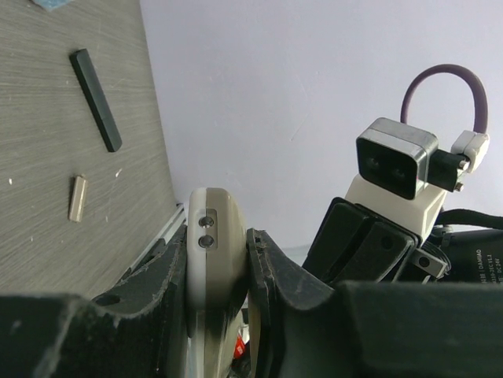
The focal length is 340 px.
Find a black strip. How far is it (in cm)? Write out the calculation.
Location: (79, 58)
Endpoints: (77, 51), (116, 151)
Apparent size = √((116 - 77)² + (151 - 51)²) = 107 px
Real size ≈ 15.0 cm
Distance from the camera = focal length · real size / apparent size = 340 · 15.0 / 107 = 47.7 cm
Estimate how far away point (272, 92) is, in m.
0.813
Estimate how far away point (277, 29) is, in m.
0.776
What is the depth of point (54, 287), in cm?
36.9
